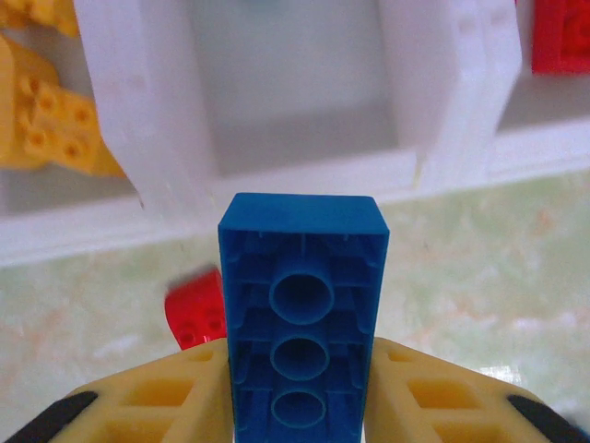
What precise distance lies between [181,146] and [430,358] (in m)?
0.11

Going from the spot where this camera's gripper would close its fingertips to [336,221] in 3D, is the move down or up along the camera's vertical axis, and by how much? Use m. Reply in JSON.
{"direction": "up", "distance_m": 0.030}

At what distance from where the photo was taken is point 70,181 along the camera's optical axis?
0.20 metres

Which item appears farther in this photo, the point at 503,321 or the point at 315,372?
the point at 503,321

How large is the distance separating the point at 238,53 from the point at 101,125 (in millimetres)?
97

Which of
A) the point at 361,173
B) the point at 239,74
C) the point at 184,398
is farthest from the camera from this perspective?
the point at 239,74

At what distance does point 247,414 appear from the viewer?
87mm

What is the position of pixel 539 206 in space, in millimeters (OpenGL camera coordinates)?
(135, 8, -198)

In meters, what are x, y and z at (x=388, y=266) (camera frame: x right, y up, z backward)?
(0.052, -0.025, -0.202)

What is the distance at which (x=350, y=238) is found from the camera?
0.241ft

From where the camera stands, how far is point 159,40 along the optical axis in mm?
133

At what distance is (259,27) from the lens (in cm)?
19.2

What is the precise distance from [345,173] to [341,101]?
5.7 cm

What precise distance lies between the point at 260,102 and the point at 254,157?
29 millimetres

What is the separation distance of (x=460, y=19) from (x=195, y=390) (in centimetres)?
13.1

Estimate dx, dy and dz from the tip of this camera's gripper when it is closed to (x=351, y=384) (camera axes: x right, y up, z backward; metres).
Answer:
(0.012, -0.008, 0.012)

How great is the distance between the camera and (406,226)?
201 mm

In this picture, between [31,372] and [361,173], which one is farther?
[31,372]

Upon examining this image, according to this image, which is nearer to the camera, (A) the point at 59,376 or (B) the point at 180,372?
(B) the point at 180,372

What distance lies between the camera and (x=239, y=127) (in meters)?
0.20

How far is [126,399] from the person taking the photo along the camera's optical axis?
65mm

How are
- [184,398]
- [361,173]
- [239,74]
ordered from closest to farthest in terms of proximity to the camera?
[184,398] → [361,173] → [239,74]

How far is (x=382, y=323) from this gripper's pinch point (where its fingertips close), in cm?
12.3

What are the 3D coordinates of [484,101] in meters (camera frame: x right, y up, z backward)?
(0.067, 0.043, -0.128)

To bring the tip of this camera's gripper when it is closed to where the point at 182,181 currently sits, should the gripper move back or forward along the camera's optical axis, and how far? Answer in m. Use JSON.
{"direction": "forward", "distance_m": 0.047}

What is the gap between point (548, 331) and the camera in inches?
7.99

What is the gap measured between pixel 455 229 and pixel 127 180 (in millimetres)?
184
